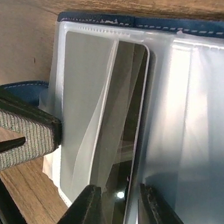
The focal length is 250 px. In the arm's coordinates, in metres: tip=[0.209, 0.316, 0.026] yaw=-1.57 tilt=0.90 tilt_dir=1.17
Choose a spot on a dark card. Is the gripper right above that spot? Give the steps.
Dark card: at (127, 149)
Going straight down, the gripper lands at: (127, 196)
Gap right in the picture: about 0.000 m
Gap up in the picture: about 0.020 m
Picture right, in the arm's axes = (cos(yaw), sin(yaw)) = (cos(-1.57), sin(-1.57)) = (0.001, -1.000)
Picture up, in the arm's axes = (-sin(yaw), cos(yaw)) = (1.000, 0.001)
Move = gap right * picture right + gap up * picture up = 0.000 * (0.001, -1.000) + 0.020 * (1.000, 0.001) = (0.020, 0.000) m
New position = tip + move = (0.209, 0.316) + (0.020, 0.000) = (0.229, 0.316) m
Distance to move = sqrt(0.020^2 + 0.000^2) = 0.02000 m
Lined up (within 0.02 m)? 0.02000 >= 0.02, so no
